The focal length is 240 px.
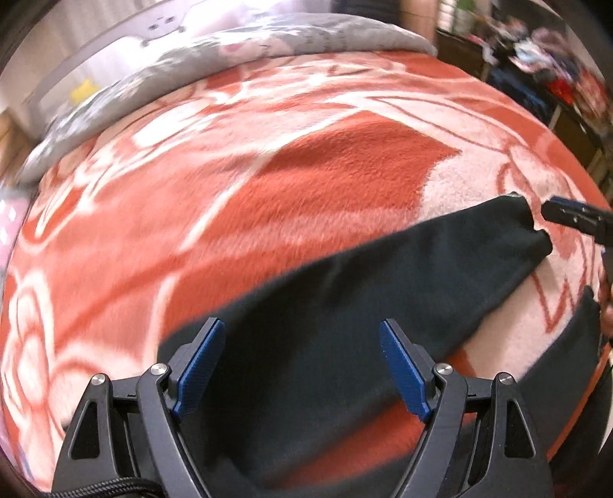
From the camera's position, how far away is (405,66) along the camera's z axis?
0.533 m

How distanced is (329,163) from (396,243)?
15.8 cm

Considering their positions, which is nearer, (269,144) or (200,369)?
(200,369)

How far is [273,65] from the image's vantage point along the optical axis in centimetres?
57.9

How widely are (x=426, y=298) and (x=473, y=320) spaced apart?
5.6 centimetres

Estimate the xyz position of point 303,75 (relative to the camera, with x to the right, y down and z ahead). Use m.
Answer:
(0.001, -0.488, 0.502)

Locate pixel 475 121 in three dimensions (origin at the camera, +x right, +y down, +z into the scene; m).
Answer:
(0.390, -0.305, 0.359)

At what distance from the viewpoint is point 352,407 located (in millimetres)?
158

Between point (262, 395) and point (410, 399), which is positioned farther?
point (262, 395)

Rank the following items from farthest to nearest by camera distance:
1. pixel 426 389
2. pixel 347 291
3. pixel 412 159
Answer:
pixel 412 159 > pixel 347 291 > pixel 426 389

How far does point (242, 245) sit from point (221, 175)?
13.8cm

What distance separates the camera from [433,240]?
21.5 cm

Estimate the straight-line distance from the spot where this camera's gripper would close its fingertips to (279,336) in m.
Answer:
0.061

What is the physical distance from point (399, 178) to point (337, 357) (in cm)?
23.5

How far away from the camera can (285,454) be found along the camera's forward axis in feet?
0.461

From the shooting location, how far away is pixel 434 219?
0.227m

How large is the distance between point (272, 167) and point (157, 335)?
0.266m

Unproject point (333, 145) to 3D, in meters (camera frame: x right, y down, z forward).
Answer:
(0.047, -0.168, 0.327)

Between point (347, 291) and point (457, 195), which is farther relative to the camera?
point (457, 195)

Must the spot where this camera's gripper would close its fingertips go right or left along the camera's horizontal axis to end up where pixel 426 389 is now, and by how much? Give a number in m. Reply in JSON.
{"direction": "right", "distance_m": 0.044}

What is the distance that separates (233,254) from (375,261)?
151 mm

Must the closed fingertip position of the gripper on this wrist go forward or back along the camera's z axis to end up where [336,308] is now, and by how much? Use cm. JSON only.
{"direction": "forward", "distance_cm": 6.3}

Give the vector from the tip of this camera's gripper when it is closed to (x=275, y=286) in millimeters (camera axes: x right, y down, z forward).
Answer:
(-22, -9, 65)

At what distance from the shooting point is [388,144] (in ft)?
1.054

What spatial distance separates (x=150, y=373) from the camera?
6.7 cm

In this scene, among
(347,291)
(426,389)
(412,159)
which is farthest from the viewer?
(412,159)

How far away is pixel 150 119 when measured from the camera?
518 mm
